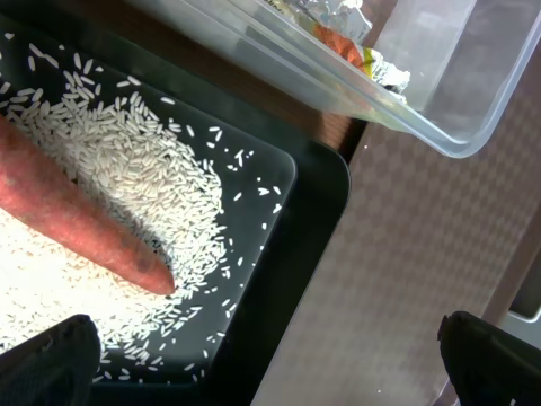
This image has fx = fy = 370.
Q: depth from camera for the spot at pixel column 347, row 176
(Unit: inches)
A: About 8 in.
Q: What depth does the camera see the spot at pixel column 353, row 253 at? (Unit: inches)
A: About 11 in.
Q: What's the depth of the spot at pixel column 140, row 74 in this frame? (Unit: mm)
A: About 169 mm.
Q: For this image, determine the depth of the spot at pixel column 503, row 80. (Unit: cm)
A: About 16 cm.
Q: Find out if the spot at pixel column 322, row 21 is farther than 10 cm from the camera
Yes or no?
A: Yes.
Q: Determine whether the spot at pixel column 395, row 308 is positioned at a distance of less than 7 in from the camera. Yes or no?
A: No.
